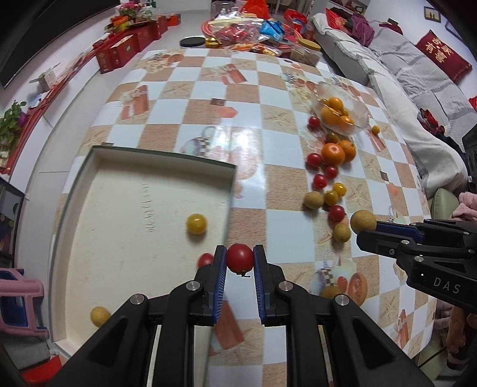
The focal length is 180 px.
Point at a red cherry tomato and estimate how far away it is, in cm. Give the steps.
Pixel: (239, 253)
Edges: (238, 274), (241, 243)
Size in the image = √((241 − 238)² + (274 − 243)²) = 31 px
Physical size ≈ 2.0 cm
Distance = focal length × physical size ÷ size in the image = 180 × 2.0 ÷ 31 = 11.6 cm
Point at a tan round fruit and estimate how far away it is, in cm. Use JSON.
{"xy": [363, 221], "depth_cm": 13.6}
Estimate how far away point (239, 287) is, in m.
0.190
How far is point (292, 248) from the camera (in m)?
0.213
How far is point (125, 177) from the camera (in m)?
0.211
